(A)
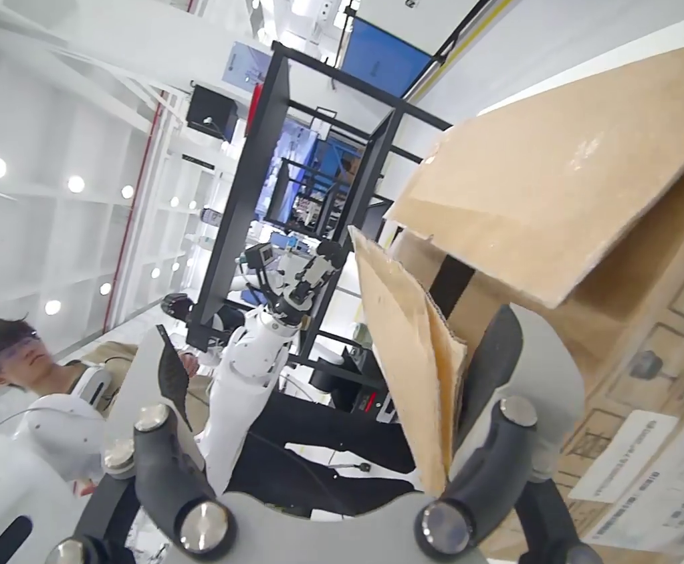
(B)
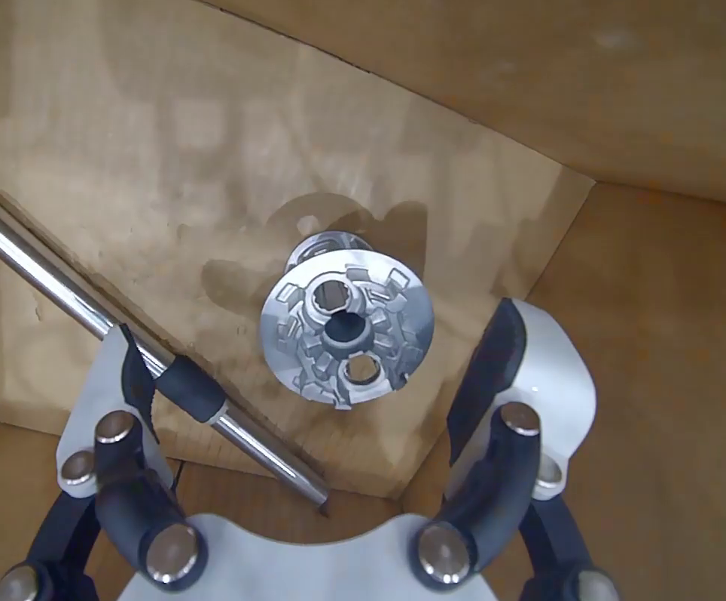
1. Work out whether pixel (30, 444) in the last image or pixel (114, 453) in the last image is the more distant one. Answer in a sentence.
For pixel (30, 444) in the last image versus pixel (114, 453) in the last image, the deeper object is pixel (30, 444) in the last image.
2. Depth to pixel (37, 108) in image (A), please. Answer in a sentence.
The estimated depth of pixel (37, 108) in image (A) from the camera is 12 feet.
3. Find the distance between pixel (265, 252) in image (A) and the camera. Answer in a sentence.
The distance from the camera to pixel (265, 252) in image (A) comes out to 2 feet.
